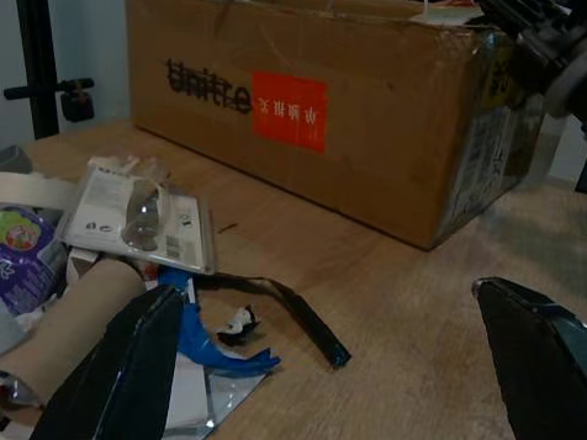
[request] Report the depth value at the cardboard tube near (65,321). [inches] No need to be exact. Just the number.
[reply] 10
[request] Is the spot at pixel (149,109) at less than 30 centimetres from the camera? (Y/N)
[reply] N
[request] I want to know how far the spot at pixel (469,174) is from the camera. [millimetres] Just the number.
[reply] 422
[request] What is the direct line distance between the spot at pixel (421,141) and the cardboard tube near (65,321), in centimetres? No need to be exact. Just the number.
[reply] 29
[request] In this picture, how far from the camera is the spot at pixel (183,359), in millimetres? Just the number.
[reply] 273
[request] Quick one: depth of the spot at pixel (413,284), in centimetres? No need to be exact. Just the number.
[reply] 39
